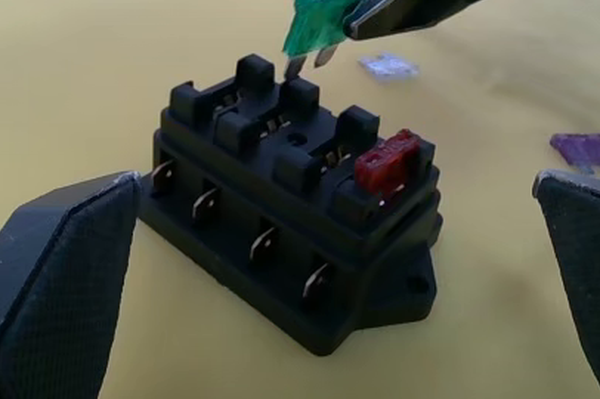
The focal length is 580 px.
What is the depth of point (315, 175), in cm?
12.9
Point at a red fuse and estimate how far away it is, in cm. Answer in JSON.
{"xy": [387, 164], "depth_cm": 12.4}
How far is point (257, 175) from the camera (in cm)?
13.2
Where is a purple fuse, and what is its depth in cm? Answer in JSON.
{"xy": [587, 149], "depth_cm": 19.9}
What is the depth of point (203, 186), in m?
0.144
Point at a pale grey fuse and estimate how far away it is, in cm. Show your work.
Location: (387, 65)
Edge pixels: (362, 67), (416, 67)
Apparent size = 416 − 362 = 54 px
Real size ≈ 2.3 cm
Depth = focal length × real size / apparent size = 580 × 2.3 / 54 = 24.7 cm
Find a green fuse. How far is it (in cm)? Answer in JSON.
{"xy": [316, 18], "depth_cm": 10.8}
